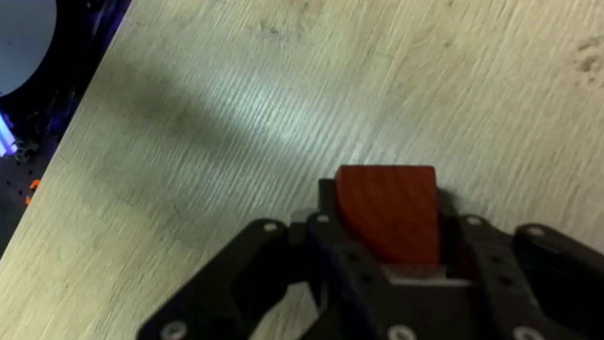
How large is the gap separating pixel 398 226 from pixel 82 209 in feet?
0.756

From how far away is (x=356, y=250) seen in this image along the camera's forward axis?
10.0 cm

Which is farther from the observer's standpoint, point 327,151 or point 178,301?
point 327,151

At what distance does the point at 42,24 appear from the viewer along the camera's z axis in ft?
1.231

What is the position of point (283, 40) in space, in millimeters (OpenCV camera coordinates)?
(-12, -81, 224)

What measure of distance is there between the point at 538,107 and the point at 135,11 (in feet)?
0.899

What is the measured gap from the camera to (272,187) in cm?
21.2

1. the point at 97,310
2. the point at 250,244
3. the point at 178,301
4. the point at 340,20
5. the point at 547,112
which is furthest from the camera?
the point at 97,310

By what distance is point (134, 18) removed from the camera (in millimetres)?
268

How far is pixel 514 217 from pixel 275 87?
5.85 inches

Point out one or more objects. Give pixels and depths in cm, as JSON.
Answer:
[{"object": "orange block", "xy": [389, 210], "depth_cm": 14.2}]

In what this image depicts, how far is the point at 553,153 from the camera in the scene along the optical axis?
16.7 centimetres

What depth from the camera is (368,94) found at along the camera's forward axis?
0.201m

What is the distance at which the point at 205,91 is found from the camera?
0.238m

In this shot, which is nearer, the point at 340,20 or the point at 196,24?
the point at 340,20

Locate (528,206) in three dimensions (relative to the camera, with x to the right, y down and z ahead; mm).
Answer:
(107, 17, 167)

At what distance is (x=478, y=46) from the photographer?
18.5 centimetres

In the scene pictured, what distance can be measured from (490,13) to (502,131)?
0.064m
